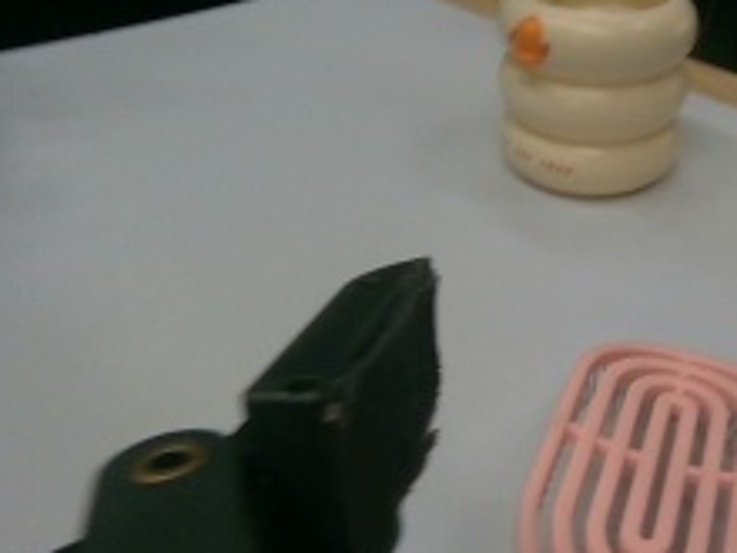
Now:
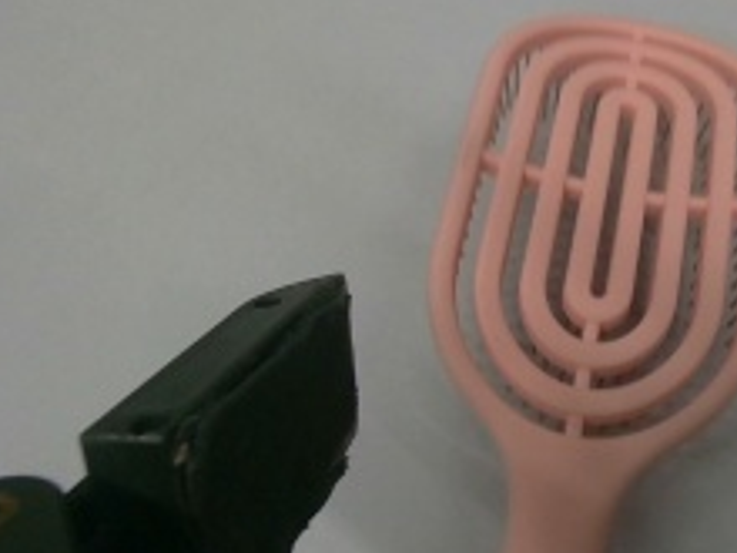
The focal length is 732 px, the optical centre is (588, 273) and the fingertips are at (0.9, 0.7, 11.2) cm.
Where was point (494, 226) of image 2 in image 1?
[571, 479]
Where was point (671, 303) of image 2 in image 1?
[703, 550]
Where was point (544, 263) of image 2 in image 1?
[605, 513]
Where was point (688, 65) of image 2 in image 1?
[722, 381]
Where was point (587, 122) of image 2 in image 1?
[646, 413]
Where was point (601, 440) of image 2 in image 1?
out of view
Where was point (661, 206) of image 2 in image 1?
[698, 476]
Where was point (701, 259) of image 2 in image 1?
[728, 519]
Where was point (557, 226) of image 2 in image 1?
[617, 487]
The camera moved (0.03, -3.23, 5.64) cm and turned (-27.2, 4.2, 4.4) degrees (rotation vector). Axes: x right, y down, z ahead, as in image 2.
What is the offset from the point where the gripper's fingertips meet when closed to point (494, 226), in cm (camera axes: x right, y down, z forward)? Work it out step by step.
Match in image 1: (571, 479)
Lens distortion: small
Without the rotation = (571, 479) rotated by (27.2, -4.2, -4.4) degrees = (519, 127)
Parallax in y = 127 - 226 = -99 px
Pixels from centre = 127 - 273 = -146 px
Depth = (focal length * move down - pixels from centre * move ahead) / parallax = (732 * (-3.23) - (-146) * 5.64) / (-99) = (-2364.36 - (-823.44)) / (-99) = -1540.92 / (-99) = 15.6 cm
Right of the camera = (x - centre x) * depth / focal length = (494 - 588) * 15.6 / 732 = -2.0 cm
Down from the camera = (y - centre y) * depth / focal length = (226 - 273) * 15.6 / 732 = -1.0 cm
Offset = (right, down, depth) - fingertips = (-2.0, -1.0, 15.6) - (0.9, 0.7, 11.2) = (-2.9, -1.7, 4.4) cm
If I closed now, would that point be between the fingertips? no
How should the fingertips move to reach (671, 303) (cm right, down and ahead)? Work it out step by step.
Match in image 1: (703, 550)
Lens distortion: small
Without the rotation = (703, 550) rotated by (27.2, -4.2, -4.4) degrees = (649, 182)
Parallax in y = 182 - 303 = -121 px
Pixels from centre = 182 - 273 = -91 px
Depth = (focal length * move down - pixels from centre * move ahead) / parallax = (732 * (-3.23) - (-91) * 5.64) / (-121) = (-2364.36 - (-513.24)) / (-121) = -1851.12 / (-121) = 15.3 cm
Right of the camera = (x - centre x) * depth / focal length = (671 - 588) * 15.3 / 732 = 1.7 cm
Down from the camera = (y - centre y) * depth / focal length = (303 - 273) * 15.3 / 732 = 0.6 cm
Offset = (right, down, depth) - fingertips = (1.7, 0.6, 15.3) - (0.9, 0.7, 11.2) = (0.8, -0.1, 4.1) cm
If I closed now, would that point be between the fingertips? no
